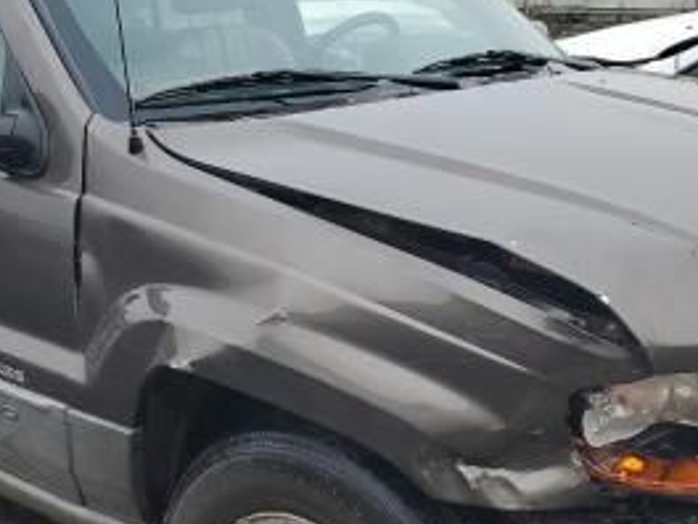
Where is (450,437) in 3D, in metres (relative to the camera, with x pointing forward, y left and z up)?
(2.23, -0.17, -0.29)

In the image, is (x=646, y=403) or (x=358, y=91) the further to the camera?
(x=358, y=91)

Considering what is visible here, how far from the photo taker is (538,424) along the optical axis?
7.24 ft

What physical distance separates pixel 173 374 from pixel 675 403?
3.24 ft

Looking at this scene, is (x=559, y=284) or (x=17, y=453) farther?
(x=17, y=453)

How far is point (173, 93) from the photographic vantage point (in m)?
2.96

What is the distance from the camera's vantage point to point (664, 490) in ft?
7.28

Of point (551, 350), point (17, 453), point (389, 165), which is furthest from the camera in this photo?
point (17, 453)

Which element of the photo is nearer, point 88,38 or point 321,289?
point 321,289

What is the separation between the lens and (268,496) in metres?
2.51

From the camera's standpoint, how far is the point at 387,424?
229 cm

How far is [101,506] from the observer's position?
116 inches

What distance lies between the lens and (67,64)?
289 cm

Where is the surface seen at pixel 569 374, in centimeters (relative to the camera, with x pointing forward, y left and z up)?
(219, -35, -18)

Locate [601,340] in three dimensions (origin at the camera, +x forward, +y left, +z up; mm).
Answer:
(2189, -401, -125)

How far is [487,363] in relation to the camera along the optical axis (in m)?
2.22

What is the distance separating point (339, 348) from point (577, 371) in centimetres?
42

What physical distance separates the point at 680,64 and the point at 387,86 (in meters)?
2.95

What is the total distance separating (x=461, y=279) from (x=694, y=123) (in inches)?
40.1

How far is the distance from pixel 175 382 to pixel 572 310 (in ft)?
2.89

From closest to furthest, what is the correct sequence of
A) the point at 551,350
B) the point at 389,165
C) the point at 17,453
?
the point at 551,350 < the point at 389,165 < the point at 17,453

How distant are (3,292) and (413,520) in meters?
1.16

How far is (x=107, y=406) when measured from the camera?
9.19 feet
